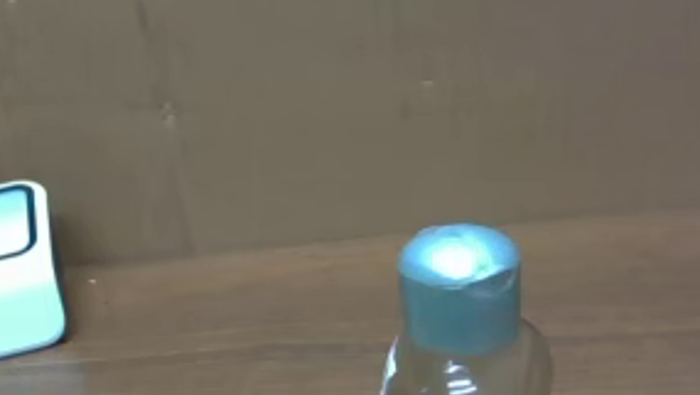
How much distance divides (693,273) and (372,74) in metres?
0.242

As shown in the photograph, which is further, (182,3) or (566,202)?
(566,202)

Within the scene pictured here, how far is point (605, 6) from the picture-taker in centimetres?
57.3

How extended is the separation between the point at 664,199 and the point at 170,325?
0.361 metres

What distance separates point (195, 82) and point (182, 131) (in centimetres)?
4.0

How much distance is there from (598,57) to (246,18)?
9.36 inches

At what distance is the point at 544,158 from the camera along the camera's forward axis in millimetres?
612

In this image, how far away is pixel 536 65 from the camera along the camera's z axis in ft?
1.930

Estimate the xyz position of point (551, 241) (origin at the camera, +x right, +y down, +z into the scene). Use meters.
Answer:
(0.136, 0.033, 0.593)

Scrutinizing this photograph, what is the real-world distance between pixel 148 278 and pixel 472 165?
0.258 metres

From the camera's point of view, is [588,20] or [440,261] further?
[588,20]

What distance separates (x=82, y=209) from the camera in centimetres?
63.7

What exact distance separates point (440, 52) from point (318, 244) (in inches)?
6.61

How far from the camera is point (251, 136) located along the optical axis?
0.610 metres

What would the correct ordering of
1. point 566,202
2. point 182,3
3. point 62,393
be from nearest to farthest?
1. point 62,393
2. point 182,3
3. point 566,202

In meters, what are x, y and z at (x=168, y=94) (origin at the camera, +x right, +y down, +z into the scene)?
(-0.138, -0.078, 0.599)

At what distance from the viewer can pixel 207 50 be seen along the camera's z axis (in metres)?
0.587

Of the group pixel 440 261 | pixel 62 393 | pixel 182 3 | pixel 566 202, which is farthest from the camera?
pixel 566 202

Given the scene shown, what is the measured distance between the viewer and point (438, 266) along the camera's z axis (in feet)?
0.689

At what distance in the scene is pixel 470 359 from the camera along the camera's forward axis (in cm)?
21.2

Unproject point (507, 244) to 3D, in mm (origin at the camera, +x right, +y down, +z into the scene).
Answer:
(39, 13, 216)

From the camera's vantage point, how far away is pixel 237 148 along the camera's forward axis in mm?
614
